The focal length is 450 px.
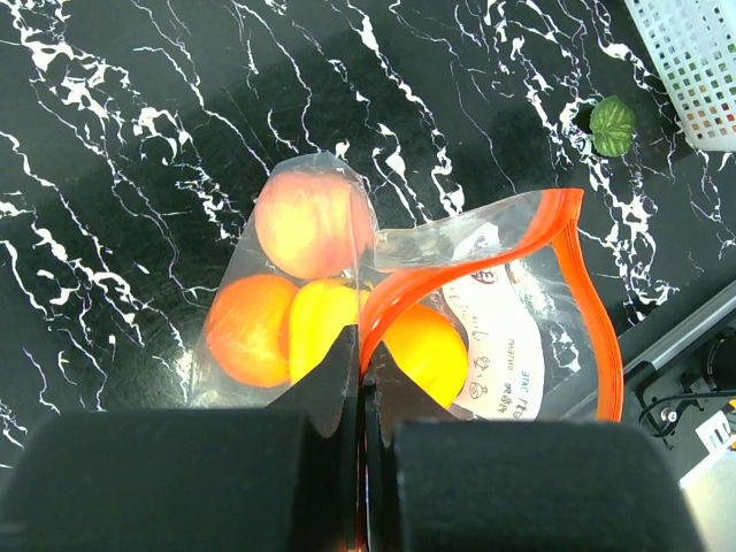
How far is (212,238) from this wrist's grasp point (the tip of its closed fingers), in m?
0.248

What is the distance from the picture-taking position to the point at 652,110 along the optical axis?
43.2 centimetres

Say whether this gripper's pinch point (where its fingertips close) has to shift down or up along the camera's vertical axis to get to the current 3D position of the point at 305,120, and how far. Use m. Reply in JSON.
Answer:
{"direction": "up", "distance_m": 0.151}

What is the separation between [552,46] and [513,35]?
0.040 meters

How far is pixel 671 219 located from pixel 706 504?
298 mm

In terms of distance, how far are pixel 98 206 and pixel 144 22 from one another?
14.7cm

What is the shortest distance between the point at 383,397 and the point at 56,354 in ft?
1.152

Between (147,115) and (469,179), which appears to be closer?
(147,115)

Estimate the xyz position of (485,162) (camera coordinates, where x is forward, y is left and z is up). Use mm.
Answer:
(400, -104, 105)

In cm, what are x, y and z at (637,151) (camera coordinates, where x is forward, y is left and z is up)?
(43.0, -25.9, 12.5)

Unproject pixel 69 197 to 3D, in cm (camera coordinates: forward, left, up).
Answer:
(33.7, 22.8, 6.3)

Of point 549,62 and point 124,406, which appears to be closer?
point 124,406

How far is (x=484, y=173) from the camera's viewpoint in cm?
40.0

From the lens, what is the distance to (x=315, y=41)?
1.209 feet

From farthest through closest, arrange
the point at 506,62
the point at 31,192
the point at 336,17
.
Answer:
1. the point at 506,62
2. the point at 336,17
3. the point at 31,192

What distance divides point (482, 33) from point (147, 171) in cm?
30.9

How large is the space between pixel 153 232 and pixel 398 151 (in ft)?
0.690

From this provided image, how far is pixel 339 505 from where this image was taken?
0.205 ft

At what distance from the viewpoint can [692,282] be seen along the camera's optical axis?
448mm

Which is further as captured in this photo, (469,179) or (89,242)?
(469,179)

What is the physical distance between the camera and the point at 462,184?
0.397 m

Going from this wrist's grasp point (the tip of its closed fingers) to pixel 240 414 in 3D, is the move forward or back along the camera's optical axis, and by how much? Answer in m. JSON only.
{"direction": "back", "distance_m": 0.116}

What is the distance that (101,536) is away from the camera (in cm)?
2.8

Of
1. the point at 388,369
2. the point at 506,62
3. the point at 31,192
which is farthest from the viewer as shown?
the point at 506,62

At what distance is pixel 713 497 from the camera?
461mm

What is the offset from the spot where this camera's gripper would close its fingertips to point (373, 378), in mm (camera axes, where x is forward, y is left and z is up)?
(-52, -3, -2)

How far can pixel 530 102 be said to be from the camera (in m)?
0.407
